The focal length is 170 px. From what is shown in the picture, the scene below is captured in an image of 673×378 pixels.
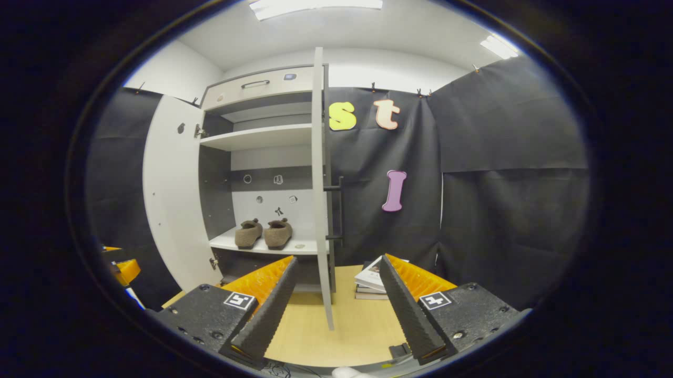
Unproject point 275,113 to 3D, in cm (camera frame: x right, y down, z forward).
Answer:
(-28.6, -41.5, 65.8)

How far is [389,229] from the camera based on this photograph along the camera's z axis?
1.065 metres

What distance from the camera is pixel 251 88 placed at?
43.8 cm

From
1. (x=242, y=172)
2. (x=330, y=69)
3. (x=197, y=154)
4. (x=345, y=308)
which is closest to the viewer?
(x=197, y=154)

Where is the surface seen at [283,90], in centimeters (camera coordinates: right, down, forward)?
(-18.3, -40.0, 45.2)

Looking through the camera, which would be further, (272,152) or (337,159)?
(337,159)

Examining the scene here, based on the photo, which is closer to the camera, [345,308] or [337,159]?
[345,308]

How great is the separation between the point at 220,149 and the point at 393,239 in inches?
46.94

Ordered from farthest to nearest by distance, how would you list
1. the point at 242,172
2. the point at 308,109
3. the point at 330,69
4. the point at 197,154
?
the point at 330,69, the point at 242,172, the point at 308,109, the point at 197,154

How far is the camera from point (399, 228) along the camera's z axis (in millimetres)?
1062

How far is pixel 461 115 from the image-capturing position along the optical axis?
0.700 meters

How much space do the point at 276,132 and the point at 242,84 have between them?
0.299m

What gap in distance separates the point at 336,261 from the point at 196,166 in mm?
1045

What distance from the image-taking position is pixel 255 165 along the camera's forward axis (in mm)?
760

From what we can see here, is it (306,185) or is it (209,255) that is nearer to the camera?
(209,255)

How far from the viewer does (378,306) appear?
0.528 m

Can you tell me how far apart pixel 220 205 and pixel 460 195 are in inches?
52.11

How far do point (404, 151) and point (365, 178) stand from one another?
0.331 metres

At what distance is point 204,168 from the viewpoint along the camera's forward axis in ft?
1.670

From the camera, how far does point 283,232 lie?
0.546m

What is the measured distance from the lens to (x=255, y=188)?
2.519 ft

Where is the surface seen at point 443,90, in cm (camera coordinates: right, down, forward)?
(72.9, -80.1, 76.2)

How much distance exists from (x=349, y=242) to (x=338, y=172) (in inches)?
20.67
